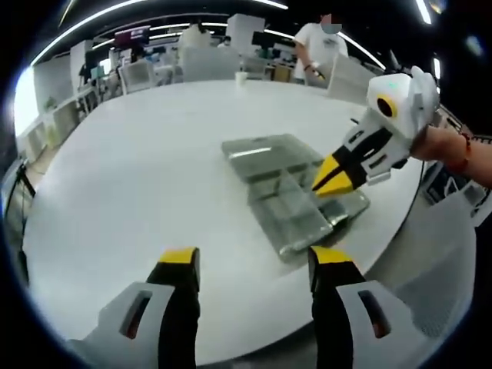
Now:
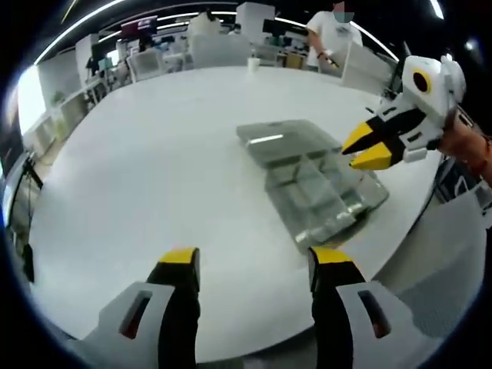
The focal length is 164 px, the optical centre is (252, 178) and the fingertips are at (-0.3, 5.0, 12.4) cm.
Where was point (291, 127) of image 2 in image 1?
[274, 142]
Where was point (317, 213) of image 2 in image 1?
[298, 224]
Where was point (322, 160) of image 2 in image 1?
[303, 173]
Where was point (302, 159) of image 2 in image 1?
[282, 173]
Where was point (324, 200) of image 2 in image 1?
[303, 212]
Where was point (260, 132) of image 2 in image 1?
[243, 147]
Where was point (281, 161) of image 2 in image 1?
[262, 176]
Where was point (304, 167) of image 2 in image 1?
[284, 181]
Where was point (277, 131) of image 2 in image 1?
[258, 146]
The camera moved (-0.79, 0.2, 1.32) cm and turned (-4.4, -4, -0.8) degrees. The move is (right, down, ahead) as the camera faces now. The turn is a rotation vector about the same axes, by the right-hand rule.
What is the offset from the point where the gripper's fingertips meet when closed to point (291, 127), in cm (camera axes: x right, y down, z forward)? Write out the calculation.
Match in image 1: (274, 142)
Lens distortion: small
Corrected for the turn = (274, 142) rotated by (4.4, 4, 0.8) degrees = (287, 128)
Parallax in x = 287 - 291 = -4 px, too small to triangulate
Depth by eye ~ 32.4 cm
Right of the camera ~ 8.1 cm
Down from the camera ~ -10.6 cm
From the fingertips = (right, down, depth) - fingertips = (8.1, -10.6, 32.4) - (-0.3, 5.0, 12.4) = (8.4, -15.6, 20.0) cm
Between the fingers? no
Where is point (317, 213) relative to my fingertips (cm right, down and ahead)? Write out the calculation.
Match in image 1: (298, 224)
Lens distortion: too large to triangulate
Depth by eye ~ 16.4 cm
Right of the camera ~ 6.9 cm
Down from the camera ~ 3.7 cm
From the fingertips = (right, down, depth) - fingertips = (6.9, 3.7, 16.4) - (-0.3, 5.0, 12.4) = (7.2, -1.3, 4.0) cm
Between the fingers? no
